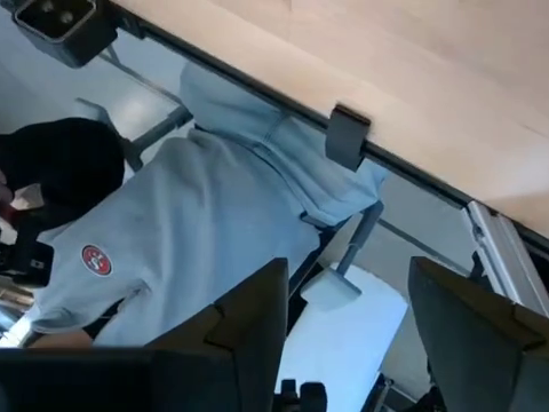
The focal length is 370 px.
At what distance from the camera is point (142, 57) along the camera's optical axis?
2039mm

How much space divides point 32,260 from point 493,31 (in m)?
0.58

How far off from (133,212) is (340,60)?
579 mm

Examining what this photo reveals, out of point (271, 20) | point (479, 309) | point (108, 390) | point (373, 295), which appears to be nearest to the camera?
point (108, 390)

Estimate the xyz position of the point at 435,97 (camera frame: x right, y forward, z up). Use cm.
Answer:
(8.0, 17.6, 5.4)

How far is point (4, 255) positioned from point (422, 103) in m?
0.51

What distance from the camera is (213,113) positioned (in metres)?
0.74

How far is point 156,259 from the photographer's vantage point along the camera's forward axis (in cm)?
66.4

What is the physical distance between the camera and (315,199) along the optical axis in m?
0.79

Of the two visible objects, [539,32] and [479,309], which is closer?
[479,309]

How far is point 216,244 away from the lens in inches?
27.29

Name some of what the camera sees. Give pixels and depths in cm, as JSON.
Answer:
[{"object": "grey shirt", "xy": [162, 245], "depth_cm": 66.7}]

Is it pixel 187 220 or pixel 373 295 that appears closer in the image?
pixel 187 220

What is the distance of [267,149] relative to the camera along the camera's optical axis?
29.79 inches

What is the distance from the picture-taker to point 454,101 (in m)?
0.17

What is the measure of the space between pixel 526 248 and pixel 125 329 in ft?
2.06

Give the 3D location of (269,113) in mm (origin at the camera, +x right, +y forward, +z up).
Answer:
(-8, 726, 180)

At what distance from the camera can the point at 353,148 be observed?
0.24m
